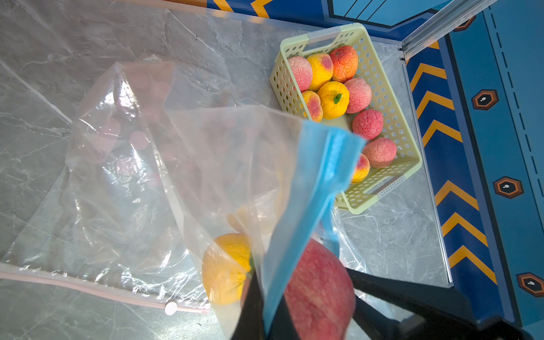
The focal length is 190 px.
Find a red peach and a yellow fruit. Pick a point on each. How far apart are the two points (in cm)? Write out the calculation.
Red peach: at (367, 125), depth: about 39.3 cm
Yellow fruit: at (333, 93), depth: about 36.5 cm
Gap across the image: about 9.5 cm
Depth gap = 39.3 - 36.5 = 2.8 cm
Distance = sqrt(gap across the image^2 + depth gap^2) = sqrt(9.5^2 + 2.8^2) = 9.9 cm
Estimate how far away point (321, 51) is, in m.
0.39
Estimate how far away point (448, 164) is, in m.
0.53
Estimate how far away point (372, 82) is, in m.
0.41
